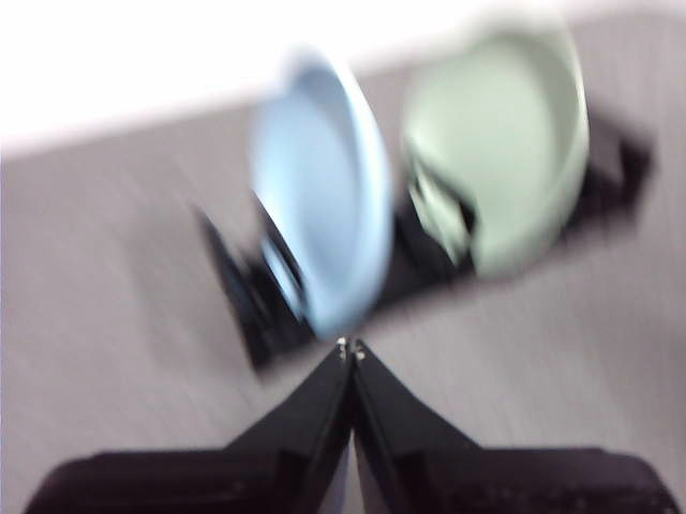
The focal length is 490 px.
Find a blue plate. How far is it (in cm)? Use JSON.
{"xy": [323, 193], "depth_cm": 41.7}
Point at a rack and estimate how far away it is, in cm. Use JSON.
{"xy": [622, 172], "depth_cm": 45.3}
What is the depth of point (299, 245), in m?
0.441
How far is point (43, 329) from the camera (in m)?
0.449
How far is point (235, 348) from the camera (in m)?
0.421
